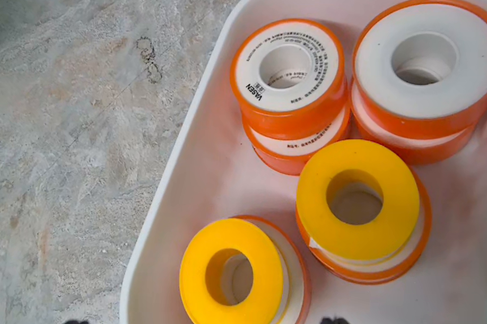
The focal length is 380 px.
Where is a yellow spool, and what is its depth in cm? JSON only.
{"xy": [348, 163], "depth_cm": 20.0}
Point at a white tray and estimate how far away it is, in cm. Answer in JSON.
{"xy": [431, 318], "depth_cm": 20.0}
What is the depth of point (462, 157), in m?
0.22
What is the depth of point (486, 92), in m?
0.18
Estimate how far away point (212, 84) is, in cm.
24.1
